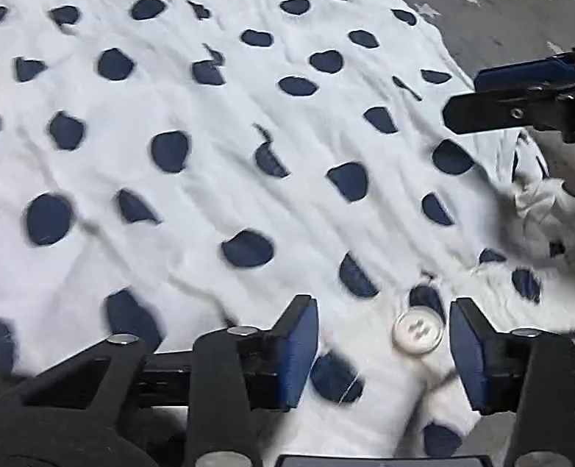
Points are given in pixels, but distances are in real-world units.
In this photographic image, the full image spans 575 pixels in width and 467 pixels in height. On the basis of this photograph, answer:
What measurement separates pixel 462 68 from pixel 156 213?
26.2 centimetres

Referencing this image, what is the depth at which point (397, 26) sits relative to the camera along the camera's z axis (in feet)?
1.197

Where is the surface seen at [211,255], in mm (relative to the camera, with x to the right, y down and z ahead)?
(-28, 8, 200)

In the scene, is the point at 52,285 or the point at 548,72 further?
the point at 548,72

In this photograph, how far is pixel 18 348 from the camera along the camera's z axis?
155mm

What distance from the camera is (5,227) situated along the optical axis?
0.589 ft

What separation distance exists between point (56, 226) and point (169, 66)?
11.4cm

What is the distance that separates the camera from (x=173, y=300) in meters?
0.183

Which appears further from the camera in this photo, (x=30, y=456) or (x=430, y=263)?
(x=430, y=263)

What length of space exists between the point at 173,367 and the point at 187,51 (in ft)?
0.703

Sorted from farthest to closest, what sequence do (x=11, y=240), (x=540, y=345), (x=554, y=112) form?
(x=554, y=112) > (x=11, y=240) > (x=540, y=345)

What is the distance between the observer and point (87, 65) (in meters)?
0.253

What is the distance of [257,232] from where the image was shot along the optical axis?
0.699ft

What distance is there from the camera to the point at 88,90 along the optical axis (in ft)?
0.794

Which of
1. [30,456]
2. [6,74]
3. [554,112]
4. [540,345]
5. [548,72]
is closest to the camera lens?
[30,456]

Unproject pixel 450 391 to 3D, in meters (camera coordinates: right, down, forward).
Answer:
(0.058, 0.059, 0.190)

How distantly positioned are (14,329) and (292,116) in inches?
6.49

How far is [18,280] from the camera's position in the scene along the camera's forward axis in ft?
0.553

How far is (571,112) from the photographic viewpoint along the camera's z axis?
196 millimetres

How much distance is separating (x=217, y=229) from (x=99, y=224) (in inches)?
1.78

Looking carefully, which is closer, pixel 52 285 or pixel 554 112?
pixel 52 285

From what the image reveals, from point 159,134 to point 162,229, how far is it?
0.054m

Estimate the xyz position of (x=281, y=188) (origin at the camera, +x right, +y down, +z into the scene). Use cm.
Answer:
(-0.2, -1.9, 23.2)
